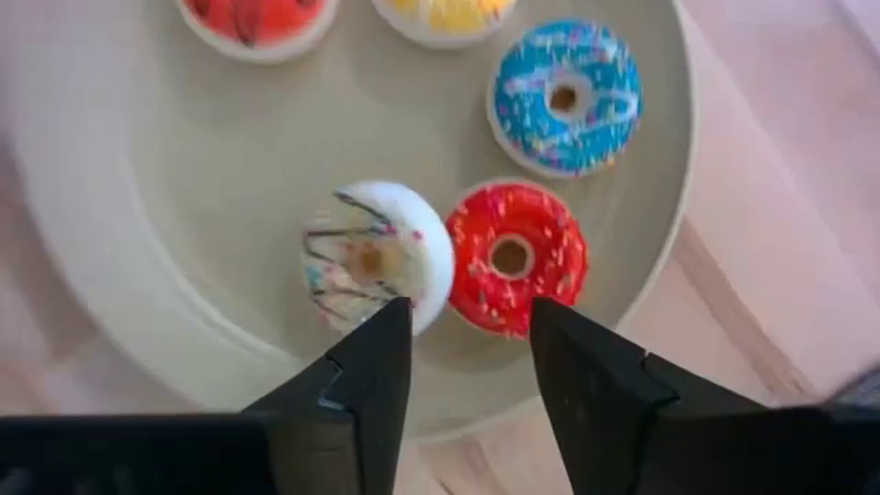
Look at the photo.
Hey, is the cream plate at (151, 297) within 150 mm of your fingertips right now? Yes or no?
Yes.
